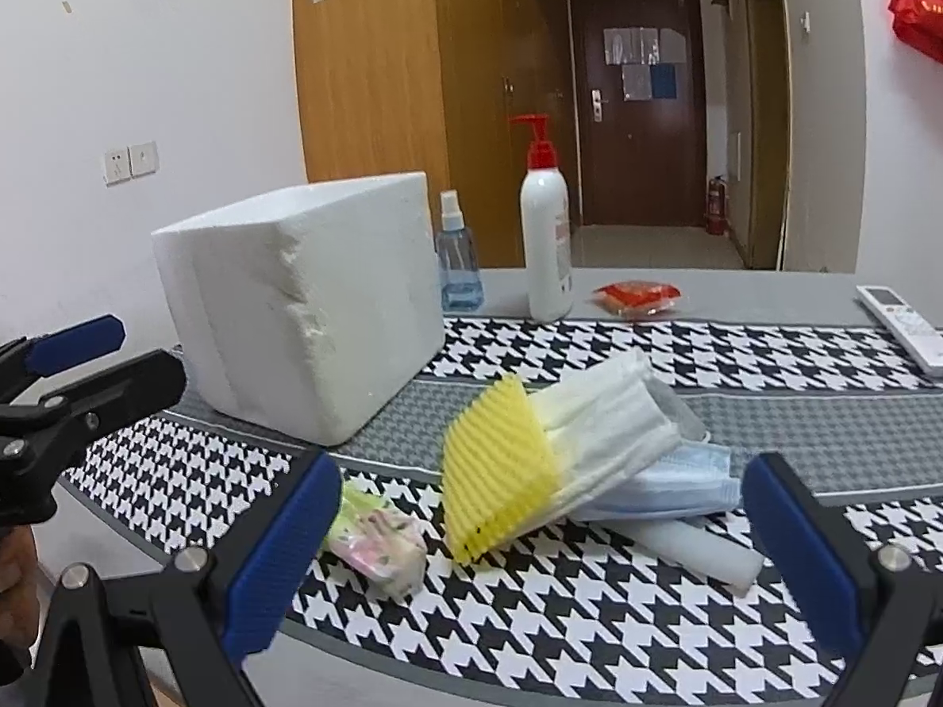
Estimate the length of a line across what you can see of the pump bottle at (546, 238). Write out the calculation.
Actual size: about 20.2 cm
Endpoints: (538, 113), (552, 321)
Size in the image = sqrt((552 - 538)^2 + (321 - 113)^2) = 208 px
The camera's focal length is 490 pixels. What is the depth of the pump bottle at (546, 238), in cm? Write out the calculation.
Distance = focal length * actual size / size in the image = 490 * 20.2 / 208 = 47.6 cm
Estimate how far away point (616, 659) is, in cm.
16.2
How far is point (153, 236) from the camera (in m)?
0.290
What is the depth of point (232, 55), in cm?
114.6
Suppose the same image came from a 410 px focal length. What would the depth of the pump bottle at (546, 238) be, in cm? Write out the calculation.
Distance = focal length * actual size / size in the image = 410 * 20.2 / 208 = 39.8 cm
